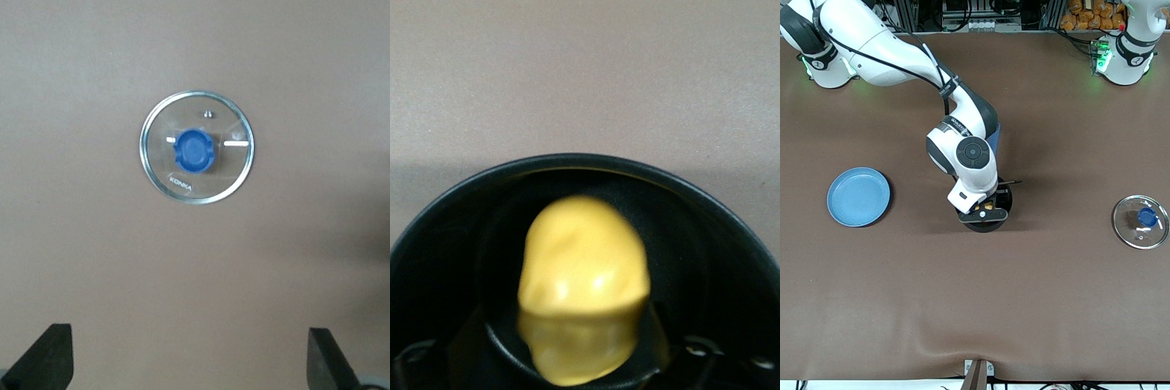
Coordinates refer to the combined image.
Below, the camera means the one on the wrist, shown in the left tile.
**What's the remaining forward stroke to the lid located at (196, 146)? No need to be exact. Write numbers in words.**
Sixteen inches

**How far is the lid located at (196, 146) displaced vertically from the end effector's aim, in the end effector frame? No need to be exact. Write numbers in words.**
Four inches up

